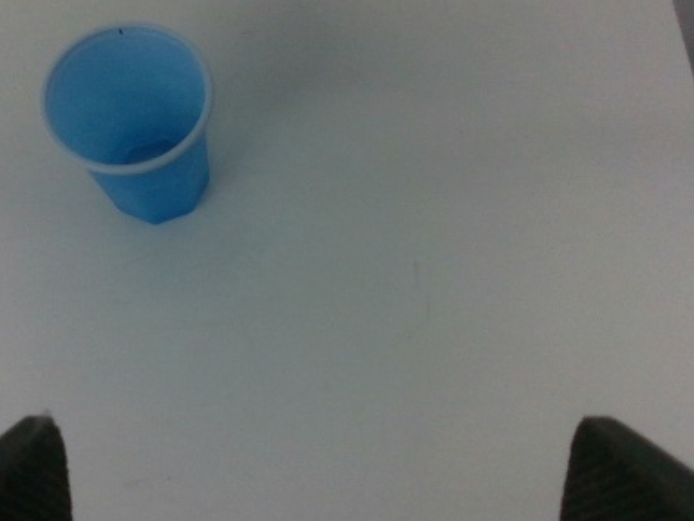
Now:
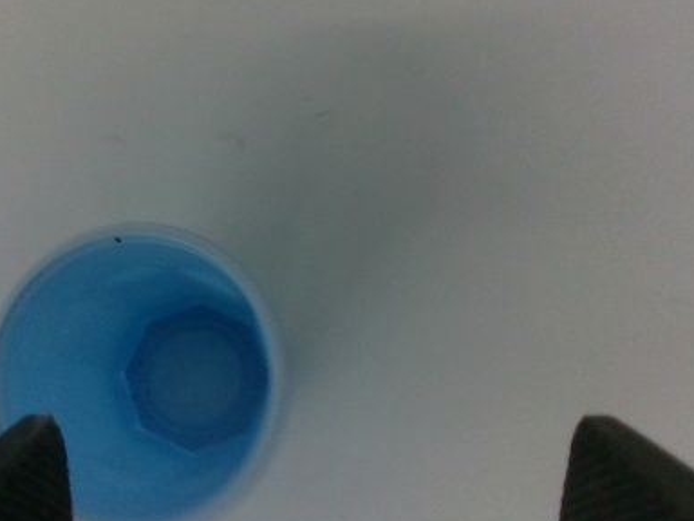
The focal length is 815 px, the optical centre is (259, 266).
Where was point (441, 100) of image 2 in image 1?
[310, 31]
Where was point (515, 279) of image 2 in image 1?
[352, 124]
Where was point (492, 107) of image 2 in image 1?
[339, 35]
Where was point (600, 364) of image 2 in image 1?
[402, 167]
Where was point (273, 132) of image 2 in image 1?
[208, 48]
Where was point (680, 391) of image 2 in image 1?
[449, 180]
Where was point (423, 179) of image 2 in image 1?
[298, 72]
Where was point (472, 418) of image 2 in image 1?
[326, 199]
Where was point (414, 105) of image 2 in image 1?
[294, 34]
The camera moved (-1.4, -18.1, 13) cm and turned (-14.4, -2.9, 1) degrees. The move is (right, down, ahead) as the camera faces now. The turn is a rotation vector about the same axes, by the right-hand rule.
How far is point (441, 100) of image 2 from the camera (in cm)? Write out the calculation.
Same point in image 1: (310, 31)
Lens distortion: small
Without the rotation = (310, 31) rotated by (14.4, 2.9, -1) degrees = (354, -217)
Shift in y = -217 − 100 = -317 px
Pixels from centre = -217 − 266 = -483 px
Depth = (focal length × move down − pixels from centre × move ahead) ÷ shift = (815 × (-18.1) − (-483) × 13) ÷ (-317) = (-14751.5 − (-6279)) ÷ (-317) = -8472.5 ÷ (-317) = 26.7 cm
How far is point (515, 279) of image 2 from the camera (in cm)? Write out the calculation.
Same point in image 1: (352, 124)
Lens distortion: small
Without the rotation = (352, 124) rotated by (14.4, 2.9, -1) degrees = (399, -106)
Shift in y = -106 − 279 = -385 px
Pixels from centre = -106 − 266 = -372 px
Depth = (focal length × move down − pixels from centre × move ahead) ÷ shift = (815 × (-18.1) − (-372) × 13) ÷ (-385) = (-14751.5 − (-4836)) ÷ (-385) = -9915.5 ÷ (-385) = 25.8 cm
